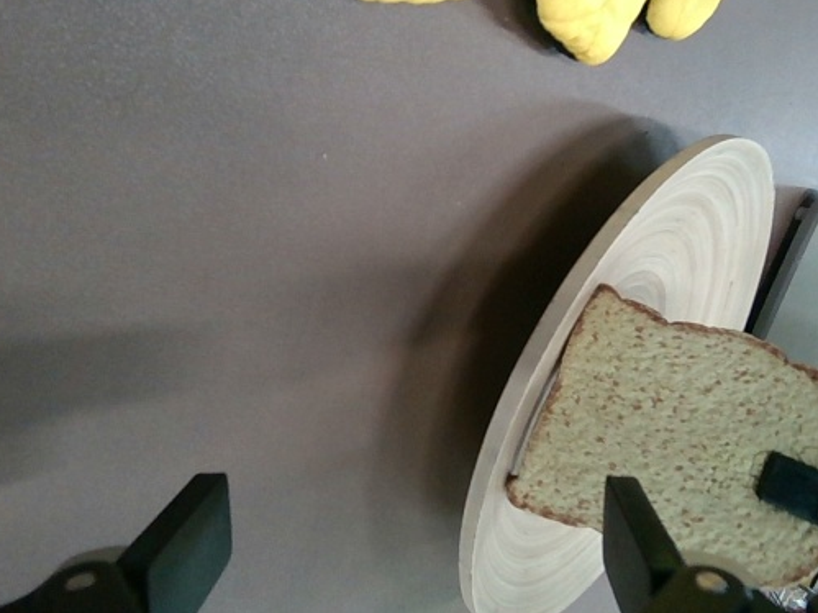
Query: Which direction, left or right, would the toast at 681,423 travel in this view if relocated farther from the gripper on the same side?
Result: Right
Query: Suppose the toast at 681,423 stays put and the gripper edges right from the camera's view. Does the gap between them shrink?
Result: Yes
